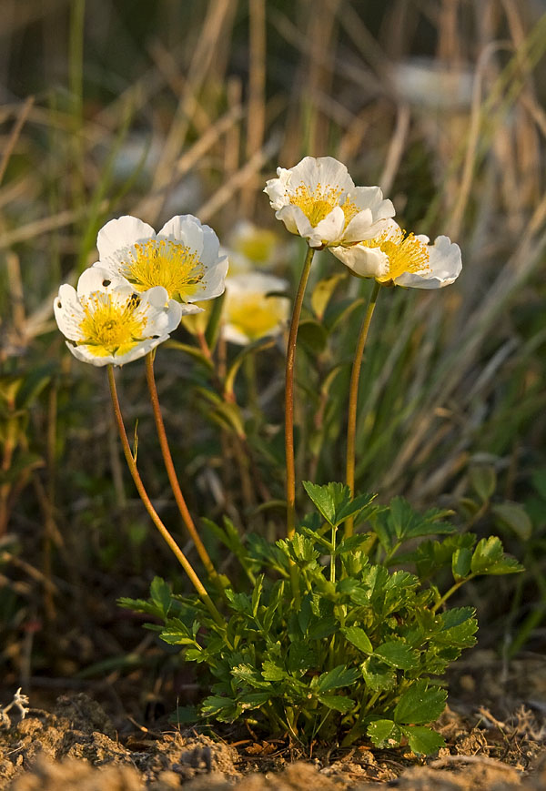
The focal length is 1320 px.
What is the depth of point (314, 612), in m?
0.304
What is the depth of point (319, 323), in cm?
35.6
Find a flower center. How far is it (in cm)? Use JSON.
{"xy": [164, 268], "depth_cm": 31.0}
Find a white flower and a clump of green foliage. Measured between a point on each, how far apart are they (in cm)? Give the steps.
White flower: at (115, 319), depth ≈ 30.2 cm
Clump of green foliage: at (337, 622), depth ≈ 30.6 cm
Difference in the image plane ≈ 8.6 cm
Depth difference = 30.6 − 30.2 = 0.4 cm
Total distance = √(difference in the image plane² + depth difference²) = √(8.6² + 0.4²) = 8.6 cm
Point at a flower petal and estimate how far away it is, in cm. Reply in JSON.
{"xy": [438, 267], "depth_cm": 32.0}
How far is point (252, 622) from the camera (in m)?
0.313
